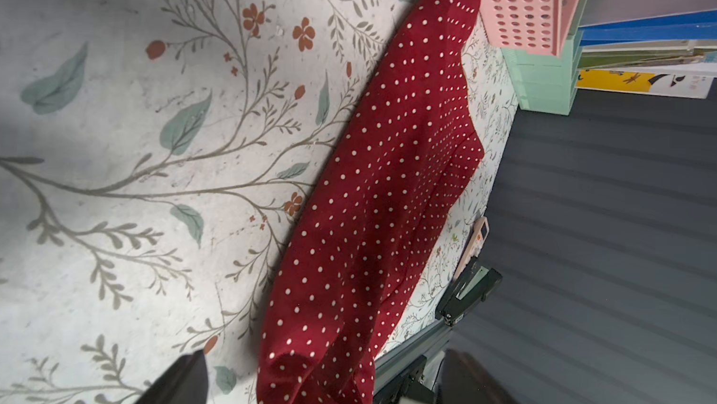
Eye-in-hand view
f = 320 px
In the approach direction, what's the distance between the fingertips and the skirt located at 383,200? Use metres. Answer in JSON.
Answer: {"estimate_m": 0.180}
Sideways adjustment for the skirt located at 383,200? Use metres. Answer in JSON. Count right as positive.
Answer: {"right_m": 0.054}
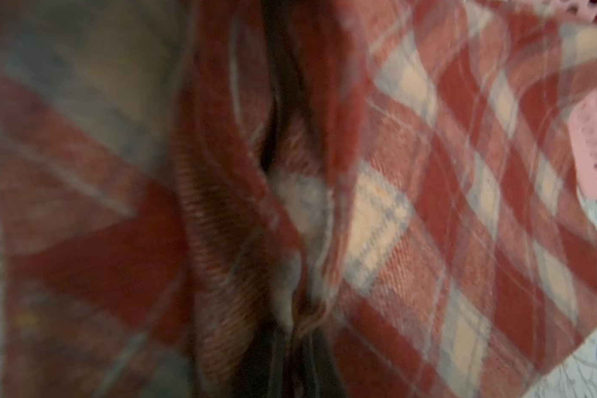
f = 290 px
In the approach direction, what's the distance between the fingertips and the plaid skirt located at 454,190? Use metres. Answer in JSON.
Answer: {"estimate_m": 0.083}
Sideways adjustment for the plaid skirt located at 454,190? Use metres. Answer in JSON. Positive means right.
Answer: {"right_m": 0.089}
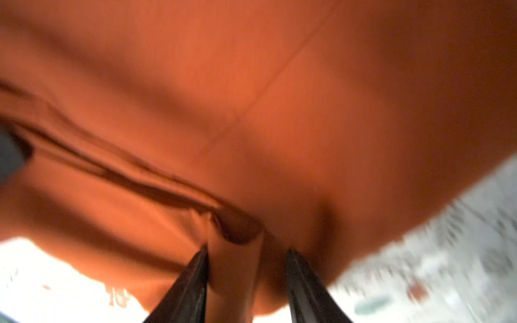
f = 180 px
In the approach direction, what's the distance between the fingertips and the skirt located at 251,84? Use metres. Answer in JSON.
Answer: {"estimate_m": 0.020}
